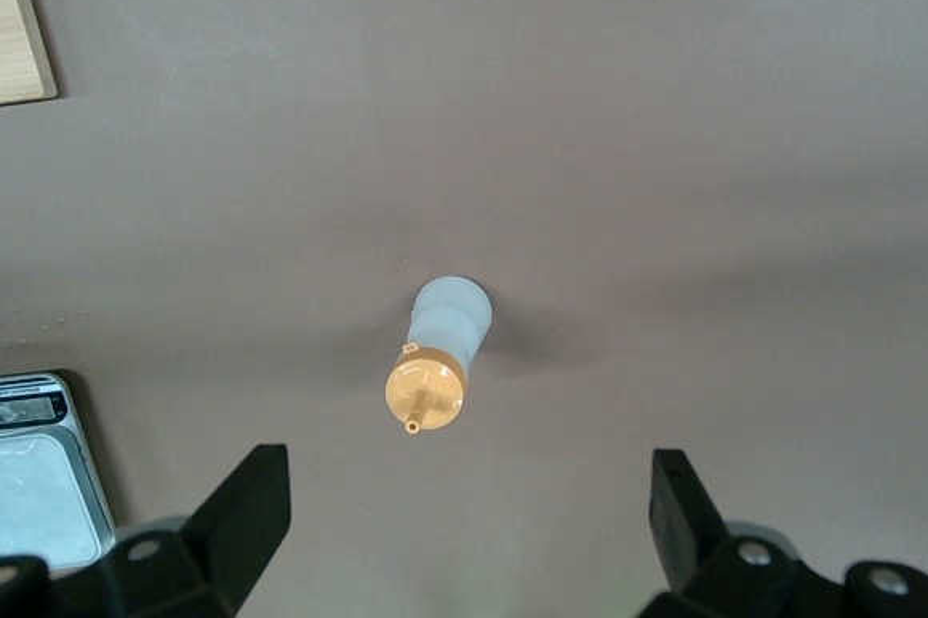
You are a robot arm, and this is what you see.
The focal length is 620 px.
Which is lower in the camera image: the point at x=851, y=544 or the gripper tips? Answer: The point at x=851, y=544 is lower in the camera image.
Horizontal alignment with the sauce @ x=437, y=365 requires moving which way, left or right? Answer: Left, I think.
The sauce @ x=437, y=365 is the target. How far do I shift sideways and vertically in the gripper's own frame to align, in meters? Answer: It's 0.039 meters to the left and 0.055 meters down in the gripper's frame.
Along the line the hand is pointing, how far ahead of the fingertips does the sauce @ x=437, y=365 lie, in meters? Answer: I'd say 0.245 meters.
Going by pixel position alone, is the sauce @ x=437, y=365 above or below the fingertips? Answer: In the camera image, the sauce @ x=437, y=365 is above the fingertips.
